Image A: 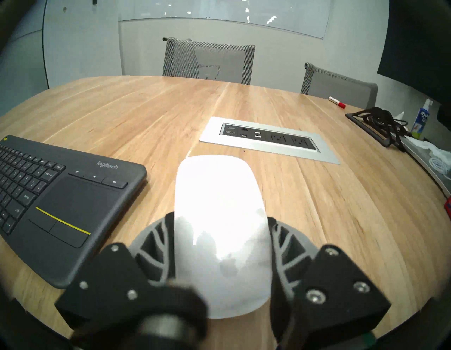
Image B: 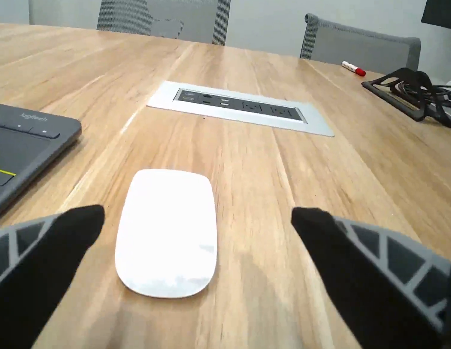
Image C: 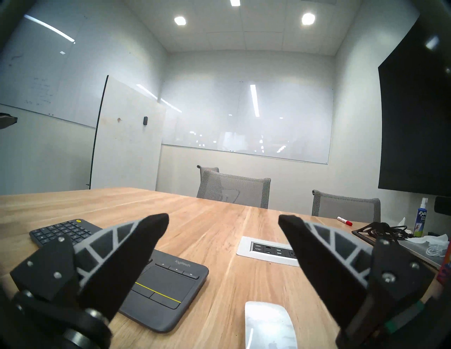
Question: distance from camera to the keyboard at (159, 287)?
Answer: approx. 0.213 m

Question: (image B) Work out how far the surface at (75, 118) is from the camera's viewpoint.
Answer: approx. 0.299 m

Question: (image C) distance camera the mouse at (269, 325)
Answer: approx. 0.165 m

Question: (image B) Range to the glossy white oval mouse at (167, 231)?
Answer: approx. 0.181 m

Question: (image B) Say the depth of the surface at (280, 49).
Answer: approx. 2.523 m

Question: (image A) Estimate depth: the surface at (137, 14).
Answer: approx. 1.919 m

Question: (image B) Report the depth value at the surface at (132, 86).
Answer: approx. 0.414 m

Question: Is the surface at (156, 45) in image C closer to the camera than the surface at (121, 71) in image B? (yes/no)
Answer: no

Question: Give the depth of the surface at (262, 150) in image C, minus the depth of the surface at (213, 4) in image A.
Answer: 0.908 m

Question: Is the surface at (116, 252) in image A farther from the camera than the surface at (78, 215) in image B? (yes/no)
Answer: no

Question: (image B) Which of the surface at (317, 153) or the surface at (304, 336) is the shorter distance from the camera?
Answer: the surface at (304, 336)

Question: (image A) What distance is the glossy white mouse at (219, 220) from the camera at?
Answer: approx. 0.108 m

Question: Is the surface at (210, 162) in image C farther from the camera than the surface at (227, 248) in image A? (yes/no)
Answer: yes

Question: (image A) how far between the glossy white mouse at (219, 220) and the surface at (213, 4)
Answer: approx. 2.717 m

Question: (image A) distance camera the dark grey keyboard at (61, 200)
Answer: approx. 0.138 m

